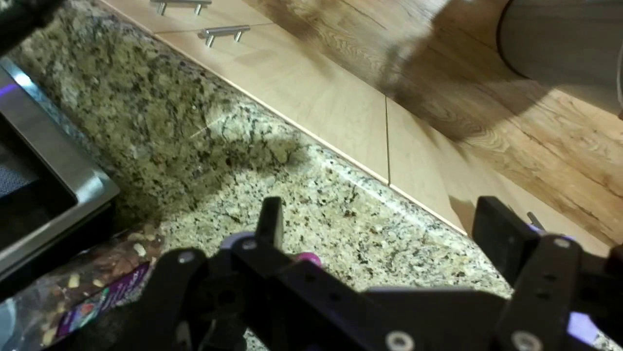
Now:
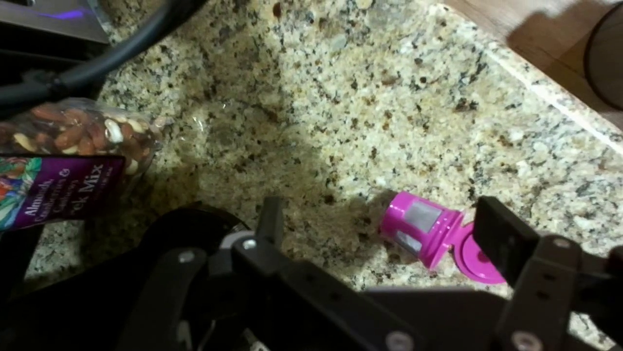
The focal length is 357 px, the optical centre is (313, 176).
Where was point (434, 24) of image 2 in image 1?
[325, 172]
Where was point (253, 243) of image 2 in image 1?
on the gripper
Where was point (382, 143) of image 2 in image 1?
[306, 233]
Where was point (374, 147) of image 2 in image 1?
[301, 235]
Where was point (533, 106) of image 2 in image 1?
[385, 214]
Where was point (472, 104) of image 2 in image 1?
[353, 213]
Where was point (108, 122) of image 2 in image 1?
[135, 245]
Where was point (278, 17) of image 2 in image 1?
[230, 166]
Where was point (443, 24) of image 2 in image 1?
[330, 172]
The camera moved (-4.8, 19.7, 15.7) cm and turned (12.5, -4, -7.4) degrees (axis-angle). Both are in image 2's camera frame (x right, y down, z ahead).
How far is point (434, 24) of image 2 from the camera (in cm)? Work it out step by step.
In image 1: (325, 172)
Lens distortion: small
With the camera's turn undone = (325, 172) rotated by (-12.5, 4, 7.4) degrees = (346, 254)
Shift in y = 254 - 24 = 230 px
Pixels from centre = 254 - 176 = 78 px
Depth = (focal length * move down - pixels from centre * move ahead) / shift = (357 * 19.7 - 78 * 15.7) / 230 = (7032.9 - 1224.6) / 230 = 5808.3 / 230 = 25.3 cm
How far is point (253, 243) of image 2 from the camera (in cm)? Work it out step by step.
In image 1: it moves with the camera, so can't triangulate
Depth ~ 11.8 cm
